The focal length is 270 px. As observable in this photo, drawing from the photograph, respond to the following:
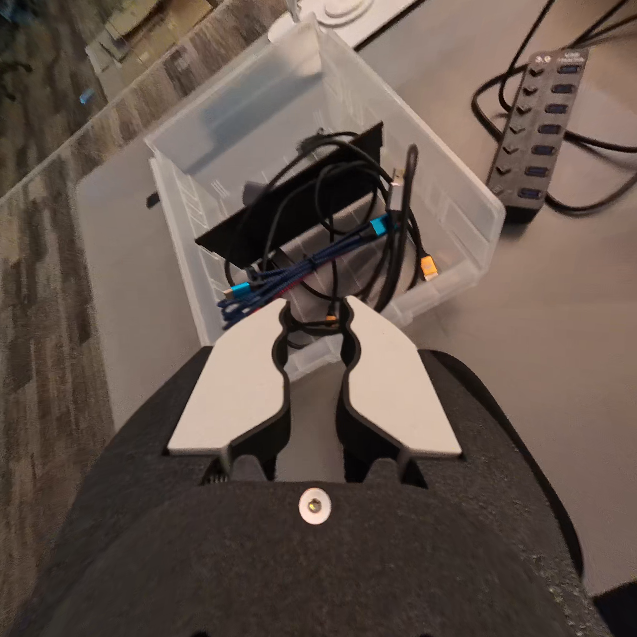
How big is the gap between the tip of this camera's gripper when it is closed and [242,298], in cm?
10.1

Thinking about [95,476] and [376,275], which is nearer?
[95,476]

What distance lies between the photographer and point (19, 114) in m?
2.621

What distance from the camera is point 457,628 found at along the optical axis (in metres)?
0.037

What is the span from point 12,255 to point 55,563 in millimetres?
2937

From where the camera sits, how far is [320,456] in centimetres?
24.7

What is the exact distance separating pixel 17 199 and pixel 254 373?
3.325 meters

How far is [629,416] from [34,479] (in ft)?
6.882

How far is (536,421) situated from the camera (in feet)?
0.679

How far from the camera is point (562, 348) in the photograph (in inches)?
8.43

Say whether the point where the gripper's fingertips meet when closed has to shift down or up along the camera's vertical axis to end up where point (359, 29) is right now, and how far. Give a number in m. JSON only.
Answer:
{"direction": "up", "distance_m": 0.395}

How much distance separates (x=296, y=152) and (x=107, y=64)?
10.657ft

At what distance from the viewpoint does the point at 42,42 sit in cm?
295.1

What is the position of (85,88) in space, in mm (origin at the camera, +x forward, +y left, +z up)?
(2293, 1999, 1971)

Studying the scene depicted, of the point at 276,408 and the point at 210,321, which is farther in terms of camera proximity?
the point at 210,321

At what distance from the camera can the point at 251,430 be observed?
6.6cm

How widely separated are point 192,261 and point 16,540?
198.1 cm

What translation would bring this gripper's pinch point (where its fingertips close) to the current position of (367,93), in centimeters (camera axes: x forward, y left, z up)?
(8.6, -4.3, 18.6)

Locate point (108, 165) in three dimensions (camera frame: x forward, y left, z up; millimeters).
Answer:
(484, 380, 277)

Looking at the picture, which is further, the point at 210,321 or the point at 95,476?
the point at 210,321

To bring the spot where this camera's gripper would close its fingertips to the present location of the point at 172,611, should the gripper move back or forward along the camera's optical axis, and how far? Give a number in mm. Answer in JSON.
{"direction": "back", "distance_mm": 106}

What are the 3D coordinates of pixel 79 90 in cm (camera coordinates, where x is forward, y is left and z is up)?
(233.1, 208.7, 198.6)

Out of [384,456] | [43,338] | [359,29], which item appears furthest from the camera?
[43,338]

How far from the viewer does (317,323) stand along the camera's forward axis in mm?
252

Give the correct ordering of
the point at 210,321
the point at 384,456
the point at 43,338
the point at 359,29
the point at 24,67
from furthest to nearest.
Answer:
the point at 24,67 → the point at 43,338 → the point at 359,29 → the point at 210,321 → the point at 384,456

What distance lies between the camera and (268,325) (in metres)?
0.105

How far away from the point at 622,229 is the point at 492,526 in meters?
0.301
